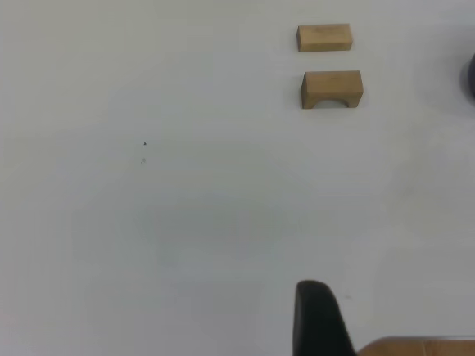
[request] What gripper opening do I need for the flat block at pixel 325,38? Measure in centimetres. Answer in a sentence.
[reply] My estimate is 3.0 centimetres.
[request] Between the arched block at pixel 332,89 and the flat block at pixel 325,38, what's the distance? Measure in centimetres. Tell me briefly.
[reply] Just about 8.5 centimetres.
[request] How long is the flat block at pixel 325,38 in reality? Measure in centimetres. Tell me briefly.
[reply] Around 6.3 centimetres long.
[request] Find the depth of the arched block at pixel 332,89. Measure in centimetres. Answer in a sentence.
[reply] It's about 54.0 centimetres away.
